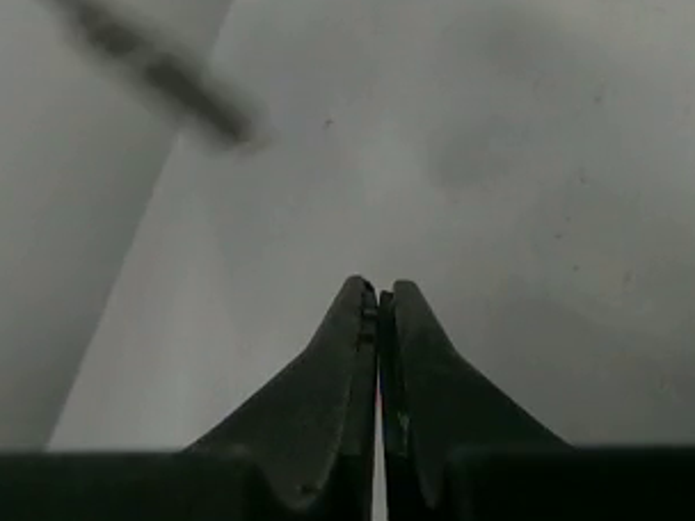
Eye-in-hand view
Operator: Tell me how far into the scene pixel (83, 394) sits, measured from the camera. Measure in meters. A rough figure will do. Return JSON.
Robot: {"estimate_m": 0.49}
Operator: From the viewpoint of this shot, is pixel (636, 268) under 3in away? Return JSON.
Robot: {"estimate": false}
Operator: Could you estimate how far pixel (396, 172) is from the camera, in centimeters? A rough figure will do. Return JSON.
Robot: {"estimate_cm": 23}
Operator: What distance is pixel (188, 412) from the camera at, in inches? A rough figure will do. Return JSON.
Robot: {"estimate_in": 13}
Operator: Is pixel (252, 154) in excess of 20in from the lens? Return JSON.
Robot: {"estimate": false}
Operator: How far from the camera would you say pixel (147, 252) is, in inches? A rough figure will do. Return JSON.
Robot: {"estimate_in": 17}
